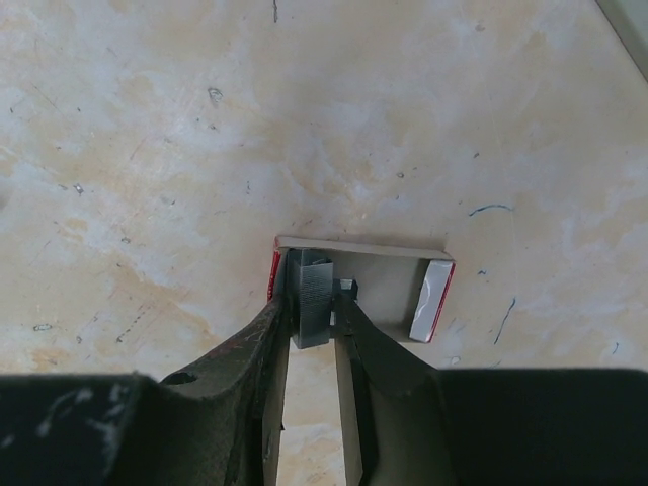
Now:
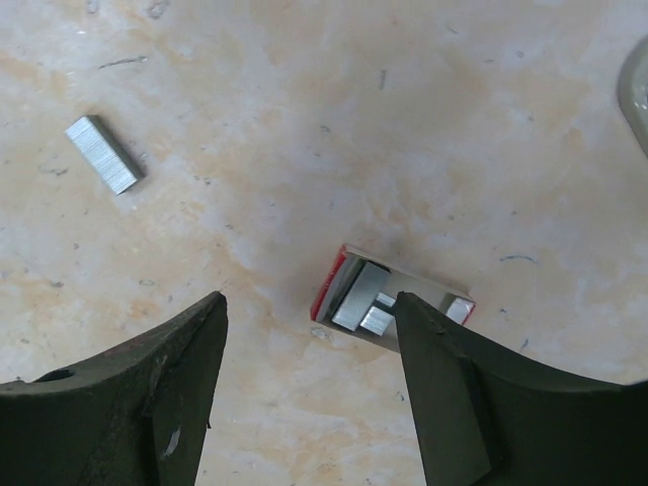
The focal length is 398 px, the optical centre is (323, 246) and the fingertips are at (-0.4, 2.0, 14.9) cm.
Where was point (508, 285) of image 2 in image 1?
[484, 241]
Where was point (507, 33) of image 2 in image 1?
out of view
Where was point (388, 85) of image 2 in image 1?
[284, 15]
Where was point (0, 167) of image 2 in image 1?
out of view
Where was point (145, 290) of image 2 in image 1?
[44, 336]
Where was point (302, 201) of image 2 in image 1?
[209, 191]
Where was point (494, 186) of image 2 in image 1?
[447, 126]
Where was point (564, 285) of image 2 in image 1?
[548, 229]
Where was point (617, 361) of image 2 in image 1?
[616, 301]
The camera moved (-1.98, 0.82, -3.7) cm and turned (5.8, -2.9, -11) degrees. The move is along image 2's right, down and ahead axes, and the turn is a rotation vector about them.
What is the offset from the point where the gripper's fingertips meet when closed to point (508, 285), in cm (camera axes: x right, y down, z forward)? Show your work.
Match in image 1: (484, 241)
Lens distortion: small
Without the rotation = (484, 241) rotated by (-5.8, 2.9, 11) degrees = (503, 315)
Shift in y = 315 − 285 = 30 px
Pixels from centre = 315 − 246 = 69 px
Depth = (focal length × move down − pixels from centre × move ahead) ÷ shift = (398 × 0.82 − 69 × (-3.7)) ÷ 30 = (326.36 − (-255.3)) ÷ 30 = 581.66 ÷ 30 = 19.4 cm
Right of the camera = (x − centre x) × depth ÷ focal length = (508 − 323) × 19.4 ÷ 398 = 9.0 cm
Down from the camera = (y − centre y) × depth ÷ focal length = (285 − 246) × 19.4 ÷ 398 = 1.9 cm
From the fingertips = (right, down, depth) − fingertips = (9.0, 1.9, 19.4) − (-0.4, 2.0, 14.9) = (9.4, -0.1, 4.5) cm
Between the fingers? no
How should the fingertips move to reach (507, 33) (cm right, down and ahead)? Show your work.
Match in image 1: out of view, so can't triangulate
Depth by eye ≈ 15.6 cm
Right of the camera = (x − centre x) × depth ÷ focal length = (507 − 323) × 15.6 ÷ 398 = 7.2 cm
Down from the camera = (y − centre y) × depth ÷ focal length = (33 − 246) × 15.6 ÷ 398 = -8.3 cm
From the fingertips = (right, down, depth) − fingertips = (7.2, -8.3, 15.6) − (-0.4, 2.0, 14.9) = (7.6, -10.3, 0.7) cm
Between the fingers? no
